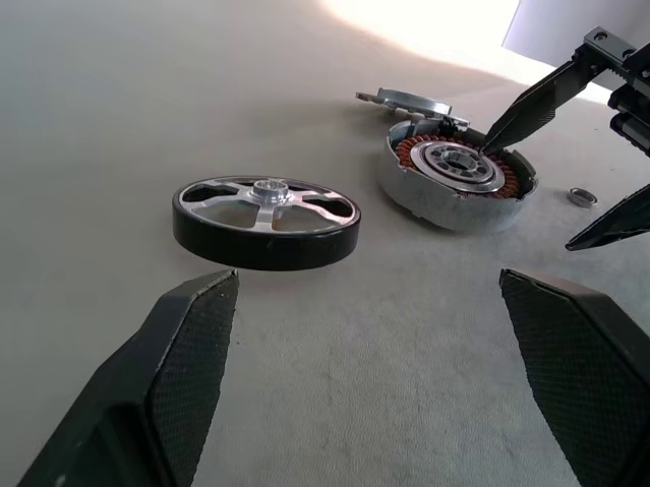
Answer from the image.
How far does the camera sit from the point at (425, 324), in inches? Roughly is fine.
Approx. 7 inches.
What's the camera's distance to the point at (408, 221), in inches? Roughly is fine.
Approx. 9 inches.
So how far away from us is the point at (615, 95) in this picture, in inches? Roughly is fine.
Approx. 9 inches.
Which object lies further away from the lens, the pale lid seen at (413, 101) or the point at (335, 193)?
The pale lid seen at (413, 101).
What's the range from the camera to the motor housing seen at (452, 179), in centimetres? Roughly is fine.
Approx. 23 centimetres.
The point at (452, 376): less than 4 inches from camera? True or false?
False.
